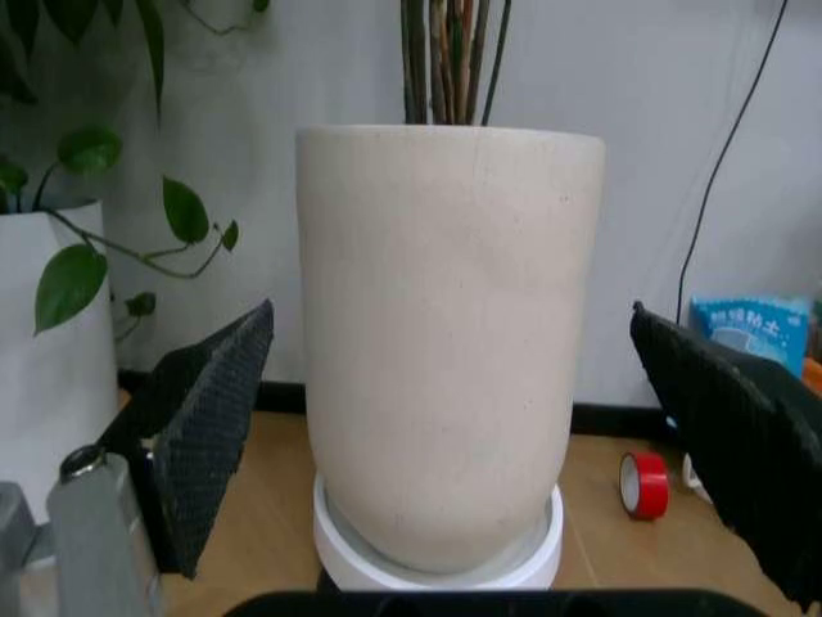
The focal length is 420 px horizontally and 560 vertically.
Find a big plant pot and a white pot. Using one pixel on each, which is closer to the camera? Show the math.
Big plant pot: pixel (446, 237), depth ≈ 41.3 cm
White pot: pixel (58, 373), depth ≈ 64.1 cm
Comparison: 41.3 < 64.1
Answer: big plant pot
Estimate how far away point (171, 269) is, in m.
0.993
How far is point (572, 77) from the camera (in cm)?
87.1
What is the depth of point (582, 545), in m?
0.724
